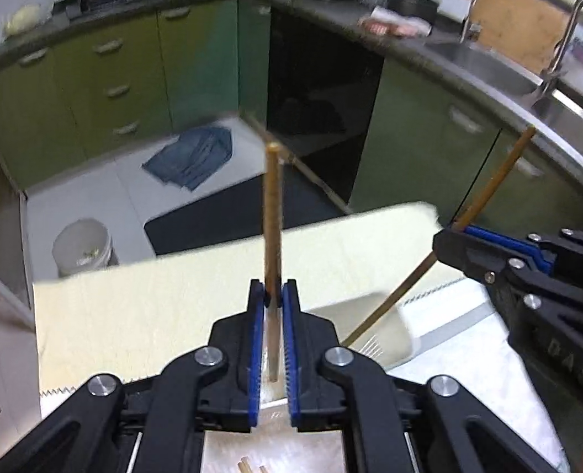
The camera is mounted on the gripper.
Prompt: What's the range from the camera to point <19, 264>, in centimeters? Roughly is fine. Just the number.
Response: 105

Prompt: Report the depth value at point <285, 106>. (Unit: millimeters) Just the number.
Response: 1421

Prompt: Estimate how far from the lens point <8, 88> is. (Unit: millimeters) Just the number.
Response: 927

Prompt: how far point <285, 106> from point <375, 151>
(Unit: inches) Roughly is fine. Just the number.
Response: 21

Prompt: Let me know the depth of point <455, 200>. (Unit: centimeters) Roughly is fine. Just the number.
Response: 90

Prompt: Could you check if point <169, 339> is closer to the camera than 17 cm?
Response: No

